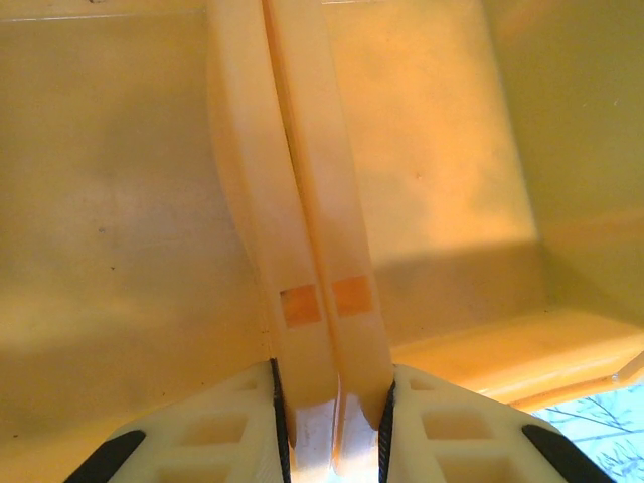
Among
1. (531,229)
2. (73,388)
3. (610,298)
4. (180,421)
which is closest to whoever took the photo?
(180,421)

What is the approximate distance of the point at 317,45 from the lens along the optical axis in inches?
2.98

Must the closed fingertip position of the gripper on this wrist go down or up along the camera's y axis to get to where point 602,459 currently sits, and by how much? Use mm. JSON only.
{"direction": "down", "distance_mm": 58}

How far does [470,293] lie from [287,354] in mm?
106

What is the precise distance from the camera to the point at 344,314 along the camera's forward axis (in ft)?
0.24

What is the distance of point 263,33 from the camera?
2.92 inches

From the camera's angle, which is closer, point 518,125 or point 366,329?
point 366,329

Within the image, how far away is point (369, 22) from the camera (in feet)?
0.52

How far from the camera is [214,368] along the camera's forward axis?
13.1 cm

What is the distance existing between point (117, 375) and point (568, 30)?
0.20m

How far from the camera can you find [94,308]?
0.12 m

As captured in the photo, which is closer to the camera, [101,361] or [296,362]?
[296,362]

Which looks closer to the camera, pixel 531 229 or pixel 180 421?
pixel 180 421

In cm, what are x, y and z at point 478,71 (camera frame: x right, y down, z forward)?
(6.5, -7.3, 16.6)

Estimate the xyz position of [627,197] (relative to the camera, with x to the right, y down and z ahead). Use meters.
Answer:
(0.104, -0.015, 0.134)

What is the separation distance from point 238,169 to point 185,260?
2.74 inches

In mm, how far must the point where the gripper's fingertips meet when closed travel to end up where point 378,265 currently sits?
64

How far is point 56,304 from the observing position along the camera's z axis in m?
0.12

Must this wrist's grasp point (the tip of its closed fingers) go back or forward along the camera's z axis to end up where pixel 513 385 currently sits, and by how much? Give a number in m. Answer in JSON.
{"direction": "forward", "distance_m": 0.019}

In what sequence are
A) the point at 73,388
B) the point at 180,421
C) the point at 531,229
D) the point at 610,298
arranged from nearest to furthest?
the point at 180,421 → the point at 73,388 → the point at 610,298 → the point at 531,229

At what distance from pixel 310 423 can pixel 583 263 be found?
0.426ft

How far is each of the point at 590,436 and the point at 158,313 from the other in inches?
7.18

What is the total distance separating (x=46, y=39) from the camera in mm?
128

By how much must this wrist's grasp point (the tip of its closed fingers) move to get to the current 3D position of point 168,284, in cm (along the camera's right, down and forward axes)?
(-5.4, -2.0, 3.7)

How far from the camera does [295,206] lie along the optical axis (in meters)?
0.07

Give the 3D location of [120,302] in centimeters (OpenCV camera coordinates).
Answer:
(-6.6, 1.9, 12.6)

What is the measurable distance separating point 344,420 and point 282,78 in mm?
68
